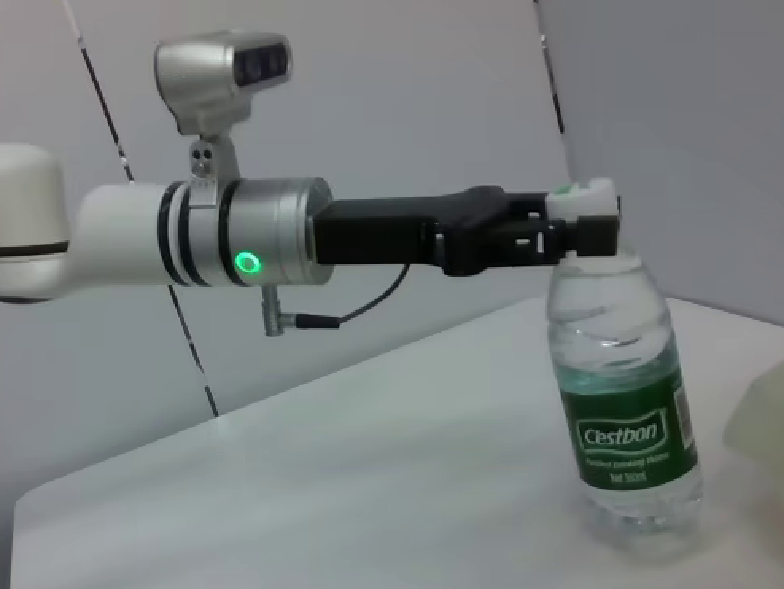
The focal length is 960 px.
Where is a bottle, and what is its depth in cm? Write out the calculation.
Pixel: (614, 349)
Endpoints: (593, 259), (660, 552)
Size in the image = √((660 − 593)² + (552 − 259)²) = 301 px
Physical size ≈ 15.4 cm
Depth = focal length × physical size / size in the image = 960 × 15.4 / 301 = 49.1 cm
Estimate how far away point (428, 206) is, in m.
0.49
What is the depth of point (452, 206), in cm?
48.2
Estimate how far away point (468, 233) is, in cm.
46.3
